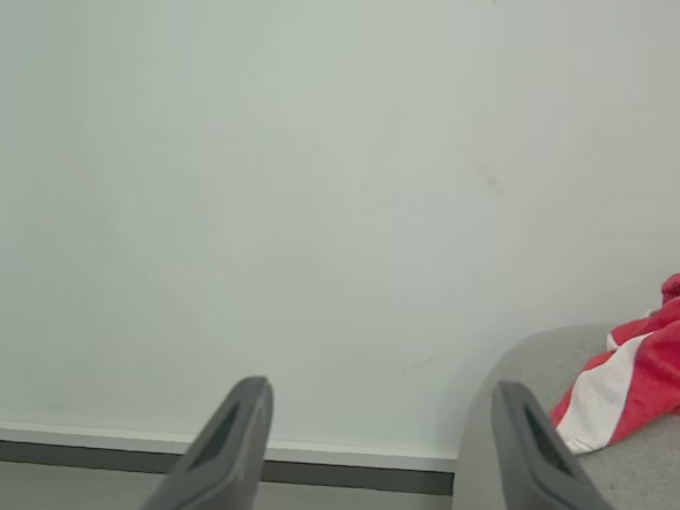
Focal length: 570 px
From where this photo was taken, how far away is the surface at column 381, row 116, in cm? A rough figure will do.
59 centimeters.
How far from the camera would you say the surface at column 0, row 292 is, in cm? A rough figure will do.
72 centimeters.
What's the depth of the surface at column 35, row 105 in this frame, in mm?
636 millimeters.
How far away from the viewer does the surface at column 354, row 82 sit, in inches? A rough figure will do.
23 inches.
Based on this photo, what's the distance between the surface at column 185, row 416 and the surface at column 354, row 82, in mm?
477 millimeters.
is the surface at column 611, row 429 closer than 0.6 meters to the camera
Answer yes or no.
Yes.
